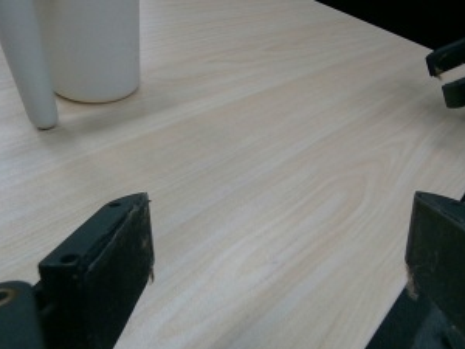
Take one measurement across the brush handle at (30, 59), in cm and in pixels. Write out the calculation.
Physical size ≈ 2.0 cm
Endpoints: (9, 67), (44, 55)
Size in the image = sqrt((44 - 9)^2 + (67 - 55)^2) = 37 px
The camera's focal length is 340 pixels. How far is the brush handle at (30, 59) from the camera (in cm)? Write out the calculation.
Distance = focal length * physical size / size in the image = 340 * 2.0 / 37 = 18.4 cm
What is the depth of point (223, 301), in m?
0.159
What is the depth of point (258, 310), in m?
0.159
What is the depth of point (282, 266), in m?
0.180
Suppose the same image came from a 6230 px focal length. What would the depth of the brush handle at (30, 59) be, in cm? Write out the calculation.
Distance = focal length * physical size / size in the image = 6230 * 2.0 / 37 = 336.8 cm
